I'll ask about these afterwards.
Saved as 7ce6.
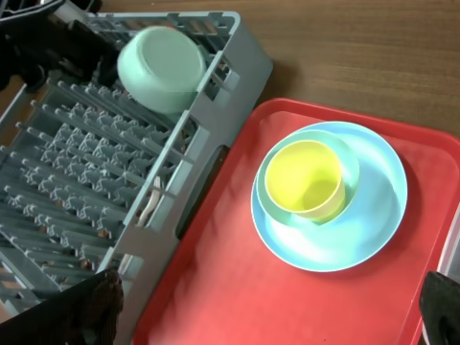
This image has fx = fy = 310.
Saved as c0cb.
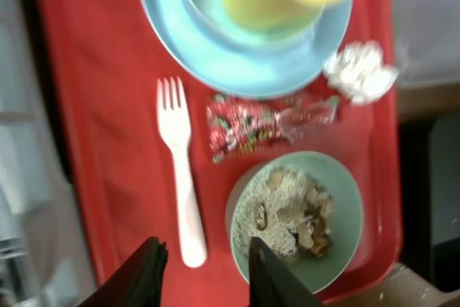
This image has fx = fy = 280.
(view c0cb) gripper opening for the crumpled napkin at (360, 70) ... 0.051m
